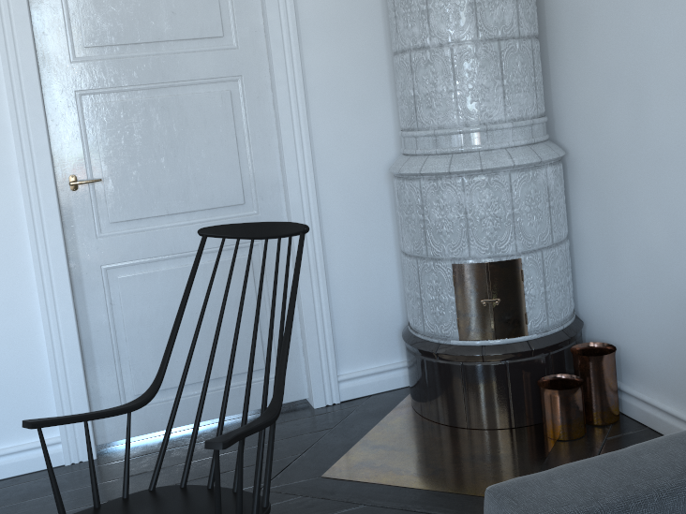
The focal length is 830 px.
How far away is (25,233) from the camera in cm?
329

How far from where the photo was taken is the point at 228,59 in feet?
11.4

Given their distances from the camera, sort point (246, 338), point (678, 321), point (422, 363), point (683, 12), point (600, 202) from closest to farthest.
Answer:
point (683, 12) < point (678, 321) < point (600, 202) < point (422, 363) < point (246, 338)

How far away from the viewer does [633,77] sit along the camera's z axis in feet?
9.38

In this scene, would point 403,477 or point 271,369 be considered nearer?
point 403,477

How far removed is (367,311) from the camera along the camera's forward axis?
3.77 meters

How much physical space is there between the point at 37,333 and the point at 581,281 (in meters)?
2.22

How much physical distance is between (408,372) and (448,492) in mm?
852

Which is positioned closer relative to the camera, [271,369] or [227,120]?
[227,120]

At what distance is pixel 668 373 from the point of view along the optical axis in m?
2.98

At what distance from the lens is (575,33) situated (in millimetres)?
3142

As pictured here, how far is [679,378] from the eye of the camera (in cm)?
292

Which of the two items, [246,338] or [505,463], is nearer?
[505,463]

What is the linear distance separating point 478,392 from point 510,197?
0.78 metres

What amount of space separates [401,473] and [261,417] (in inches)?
41.5

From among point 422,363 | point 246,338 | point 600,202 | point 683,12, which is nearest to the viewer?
point 683,12

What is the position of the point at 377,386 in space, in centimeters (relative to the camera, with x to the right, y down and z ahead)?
(16, 58, 381)

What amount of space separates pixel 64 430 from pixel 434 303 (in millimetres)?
1571

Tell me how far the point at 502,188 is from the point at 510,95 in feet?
1.20

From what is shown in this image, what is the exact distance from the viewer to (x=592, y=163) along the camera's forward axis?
3.19 m

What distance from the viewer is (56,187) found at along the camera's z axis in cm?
335

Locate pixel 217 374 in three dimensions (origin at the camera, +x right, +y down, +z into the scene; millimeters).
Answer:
(-542, 509, 3661)

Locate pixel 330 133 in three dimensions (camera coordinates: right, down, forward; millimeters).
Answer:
(-55, -543, 3594)
